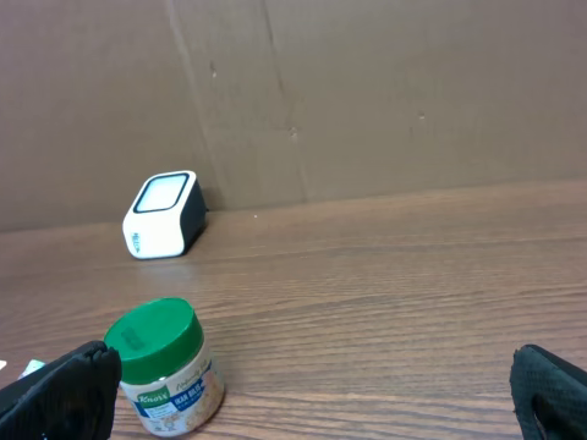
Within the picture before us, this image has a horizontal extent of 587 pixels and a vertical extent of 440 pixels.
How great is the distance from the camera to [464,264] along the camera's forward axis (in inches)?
16.45

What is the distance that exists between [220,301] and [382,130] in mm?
335

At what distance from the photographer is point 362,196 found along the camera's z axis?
0.639 m

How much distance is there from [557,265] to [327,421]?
0.278 meters

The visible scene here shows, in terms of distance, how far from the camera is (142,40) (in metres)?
0.609

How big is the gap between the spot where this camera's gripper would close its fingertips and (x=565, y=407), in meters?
0.051

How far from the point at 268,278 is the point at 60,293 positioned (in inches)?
11.69

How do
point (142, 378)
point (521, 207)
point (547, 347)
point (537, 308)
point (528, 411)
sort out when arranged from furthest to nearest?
point (521, 207), point (537, 308), point (547, 347), point (142, 378), point (528, 411)

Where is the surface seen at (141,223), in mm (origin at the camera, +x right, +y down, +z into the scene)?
(-211, 4, 571)

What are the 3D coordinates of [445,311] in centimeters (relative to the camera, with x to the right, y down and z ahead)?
(14.3, 8.5, 36.1)

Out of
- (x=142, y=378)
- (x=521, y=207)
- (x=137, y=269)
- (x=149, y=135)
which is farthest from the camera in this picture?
(x=149, y=135)

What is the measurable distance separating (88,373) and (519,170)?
61.6 cm

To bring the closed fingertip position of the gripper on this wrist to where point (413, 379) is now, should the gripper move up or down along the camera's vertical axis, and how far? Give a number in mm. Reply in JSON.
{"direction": "down", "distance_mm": 90}

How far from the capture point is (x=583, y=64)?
480mm

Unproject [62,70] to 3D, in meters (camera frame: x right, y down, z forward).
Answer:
(-0.373, -0.243, 0.667)

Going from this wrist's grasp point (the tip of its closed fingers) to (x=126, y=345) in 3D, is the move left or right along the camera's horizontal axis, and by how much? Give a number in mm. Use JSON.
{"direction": "left", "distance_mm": 122}

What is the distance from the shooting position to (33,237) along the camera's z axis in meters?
0.790

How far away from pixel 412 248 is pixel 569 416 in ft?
1.332

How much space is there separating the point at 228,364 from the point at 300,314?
0.085 meters

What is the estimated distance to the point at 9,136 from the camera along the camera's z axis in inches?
30.06

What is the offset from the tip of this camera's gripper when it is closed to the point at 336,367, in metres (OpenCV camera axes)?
(0.030, 0.089, 0.237)

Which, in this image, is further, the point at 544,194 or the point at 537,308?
the point at 544,194

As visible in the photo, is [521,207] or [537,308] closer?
[537,308]

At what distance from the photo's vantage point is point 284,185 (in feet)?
2.173

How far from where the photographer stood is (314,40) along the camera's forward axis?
548mm

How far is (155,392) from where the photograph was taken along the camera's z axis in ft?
0.922

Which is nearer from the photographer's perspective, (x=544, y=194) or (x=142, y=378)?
(x=142, y=378)
